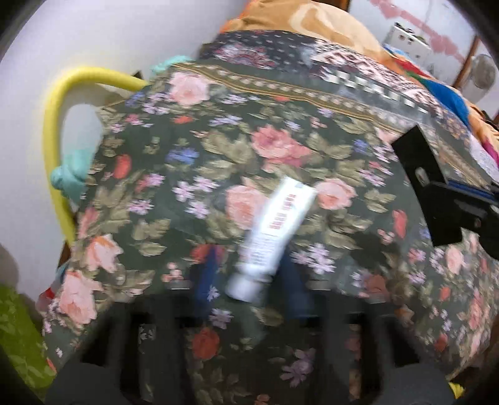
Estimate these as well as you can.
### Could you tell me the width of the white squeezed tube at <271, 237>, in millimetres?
26 mm

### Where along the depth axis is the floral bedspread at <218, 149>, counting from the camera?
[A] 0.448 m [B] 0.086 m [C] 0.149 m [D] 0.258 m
C

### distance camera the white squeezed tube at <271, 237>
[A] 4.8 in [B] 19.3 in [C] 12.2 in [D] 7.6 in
A

